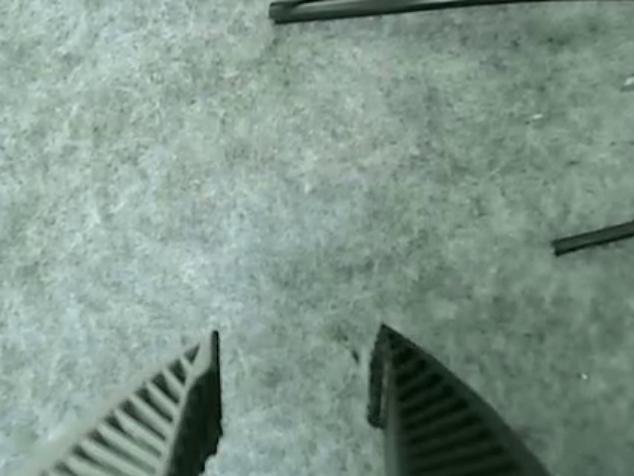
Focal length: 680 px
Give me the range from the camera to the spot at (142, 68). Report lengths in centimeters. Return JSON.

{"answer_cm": 17.9}

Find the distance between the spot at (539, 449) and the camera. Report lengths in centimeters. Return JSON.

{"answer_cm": 14.8}

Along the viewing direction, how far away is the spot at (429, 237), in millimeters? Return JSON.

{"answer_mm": 160}

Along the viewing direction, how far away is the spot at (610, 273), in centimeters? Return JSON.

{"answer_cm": 15.3}

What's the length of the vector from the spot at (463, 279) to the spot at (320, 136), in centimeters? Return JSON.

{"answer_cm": 4.9}

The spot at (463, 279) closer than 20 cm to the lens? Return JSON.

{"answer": true}

